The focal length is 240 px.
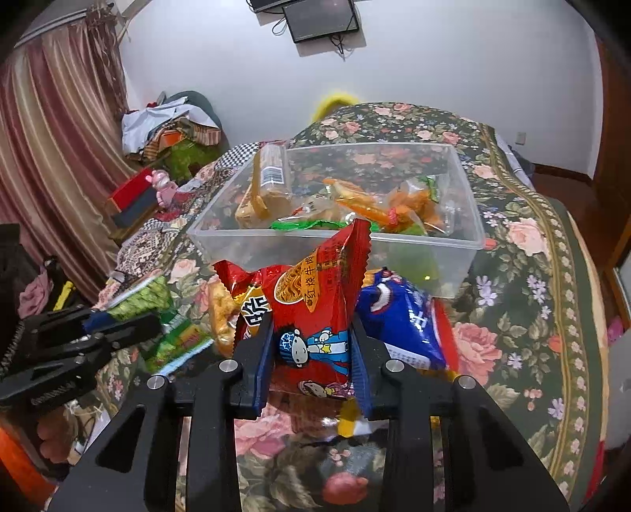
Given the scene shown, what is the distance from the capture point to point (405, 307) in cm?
13.1

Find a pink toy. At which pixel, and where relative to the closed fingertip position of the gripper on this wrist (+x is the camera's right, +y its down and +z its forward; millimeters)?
[162, 184], offset (-674, -390, 812)

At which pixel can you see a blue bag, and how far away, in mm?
(406,319), 127 mm

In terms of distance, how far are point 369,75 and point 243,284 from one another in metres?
1.526

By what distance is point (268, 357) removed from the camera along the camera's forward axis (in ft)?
0.285

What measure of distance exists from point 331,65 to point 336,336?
1570 millimetres

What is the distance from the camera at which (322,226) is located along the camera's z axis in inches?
7.21

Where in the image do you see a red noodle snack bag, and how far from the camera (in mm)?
[319, 299], 95 mm

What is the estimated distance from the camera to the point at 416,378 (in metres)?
0.068

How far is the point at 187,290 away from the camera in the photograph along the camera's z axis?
0.859 feet

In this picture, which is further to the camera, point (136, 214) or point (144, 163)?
point (144, 163)

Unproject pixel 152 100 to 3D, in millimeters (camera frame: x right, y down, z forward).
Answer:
(-1333, -1374, 1418)

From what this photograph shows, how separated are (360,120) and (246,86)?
1203 mm

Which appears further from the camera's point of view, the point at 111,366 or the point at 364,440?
the point at 111,366

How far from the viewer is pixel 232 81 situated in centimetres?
127.0

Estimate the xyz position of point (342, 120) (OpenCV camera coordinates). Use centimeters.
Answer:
(9.3, -38.6, 58.3)

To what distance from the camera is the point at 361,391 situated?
7.4 centimetres

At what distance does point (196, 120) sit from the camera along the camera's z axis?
4.310 feet

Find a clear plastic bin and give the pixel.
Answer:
(434, 243)

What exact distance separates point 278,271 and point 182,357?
110 millimetres

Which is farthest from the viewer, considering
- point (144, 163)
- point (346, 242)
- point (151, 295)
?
point (144, 163)
